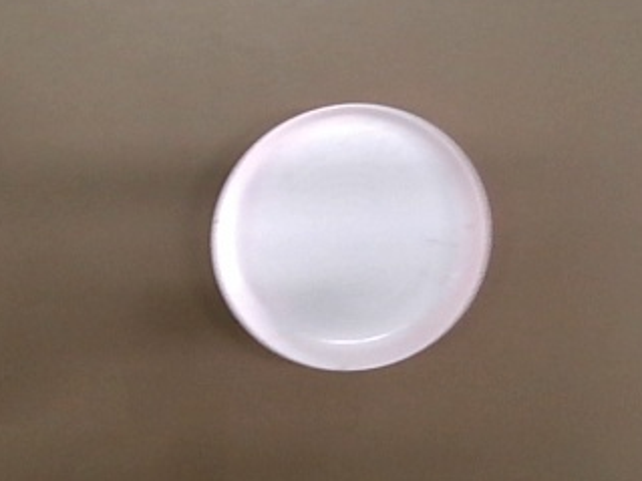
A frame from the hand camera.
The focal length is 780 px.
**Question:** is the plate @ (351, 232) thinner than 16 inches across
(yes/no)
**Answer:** Yes.

